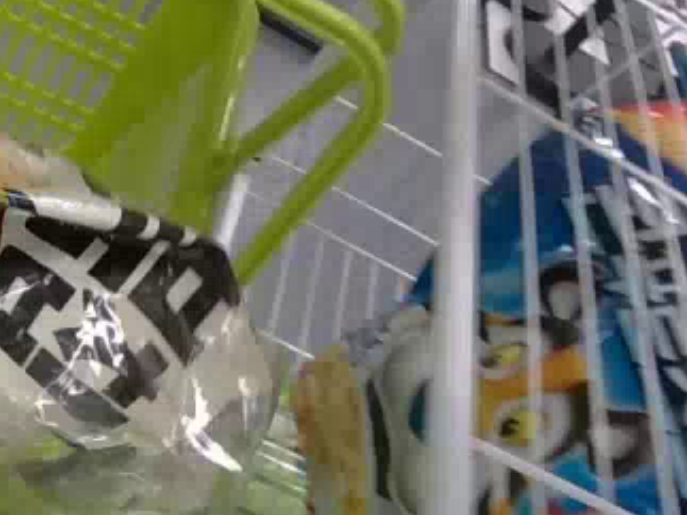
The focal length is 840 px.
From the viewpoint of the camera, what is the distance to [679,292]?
0.411 m

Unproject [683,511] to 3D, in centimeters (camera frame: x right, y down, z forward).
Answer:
(13.6, 10.2, 36.4)

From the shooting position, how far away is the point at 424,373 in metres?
0.468

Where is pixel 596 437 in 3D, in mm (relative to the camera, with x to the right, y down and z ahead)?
(112, 80, 397)

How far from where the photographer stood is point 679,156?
17.56 inches

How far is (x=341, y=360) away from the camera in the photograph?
1.703 feet

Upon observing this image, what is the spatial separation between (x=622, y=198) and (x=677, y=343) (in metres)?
0.082

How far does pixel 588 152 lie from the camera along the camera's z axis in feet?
1.570

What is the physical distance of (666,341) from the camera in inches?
15.92

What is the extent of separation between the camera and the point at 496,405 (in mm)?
435

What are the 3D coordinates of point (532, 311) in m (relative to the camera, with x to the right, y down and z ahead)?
(0.093, 0.026, 0.432)

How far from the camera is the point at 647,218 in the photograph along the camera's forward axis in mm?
434

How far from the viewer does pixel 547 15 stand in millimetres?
2776
